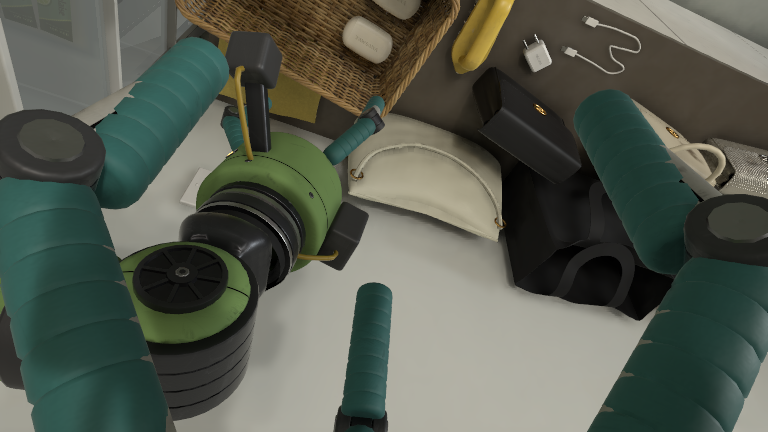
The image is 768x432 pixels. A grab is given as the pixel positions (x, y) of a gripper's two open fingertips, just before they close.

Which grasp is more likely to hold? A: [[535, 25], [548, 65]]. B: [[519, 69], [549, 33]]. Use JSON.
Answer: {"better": "A", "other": "blocked"}

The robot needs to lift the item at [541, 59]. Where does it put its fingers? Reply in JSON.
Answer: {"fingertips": [[515, 36], [554, 61]]}

